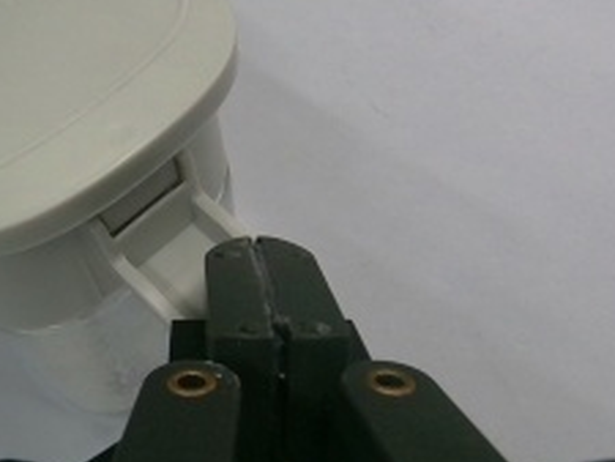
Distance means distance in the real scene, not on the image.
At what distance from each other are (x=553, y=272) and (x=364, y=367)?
0.15 metres

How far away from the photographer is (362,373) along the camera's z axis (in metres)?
0.08

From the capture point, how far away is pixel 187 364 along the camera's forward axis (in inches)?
2.92

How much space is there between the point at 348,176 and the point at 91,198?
14.5 cm

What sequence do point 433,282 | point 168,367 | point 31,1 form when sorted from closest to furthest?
point 168,367 < point 31,1 < point 433,282

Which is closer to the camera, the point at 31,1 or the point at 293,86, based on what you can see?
the point at 31,1

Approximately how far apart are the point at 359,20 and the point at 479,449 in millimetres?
245

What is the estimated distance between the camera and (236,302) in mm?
86

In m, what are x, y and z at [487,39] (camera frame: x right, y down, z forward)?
(0.074, -0.080, 0.270)

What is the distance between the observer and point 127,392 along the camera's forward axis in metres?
0.16

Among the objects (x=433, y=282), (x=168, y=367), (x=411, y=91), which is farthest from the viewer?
(x=411, y=91)

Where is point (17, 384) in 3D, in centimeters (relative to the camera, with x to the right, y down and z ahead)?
(-9.4, 5.0, 17.9)

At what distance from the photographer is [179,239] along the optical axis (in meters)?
0.10

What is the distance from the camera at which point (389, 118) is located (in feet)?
0.80

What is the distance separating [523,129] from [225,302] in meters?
0.19

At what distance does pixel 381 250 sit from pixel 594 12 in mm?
152

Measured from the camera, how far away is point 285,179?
22.8cm

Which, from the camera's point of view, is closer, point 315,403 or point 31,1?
point 315,403

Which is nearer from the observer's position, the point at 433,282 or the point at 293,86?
the point at 433,282

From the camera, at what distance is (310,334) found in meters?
0.08

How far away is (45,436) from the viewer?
0.557 ft

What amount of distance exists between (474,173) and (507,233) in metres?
0.03

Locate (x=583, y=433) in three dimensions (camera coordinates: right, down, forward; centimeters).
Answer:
(7.6, 5.7, 17.8)
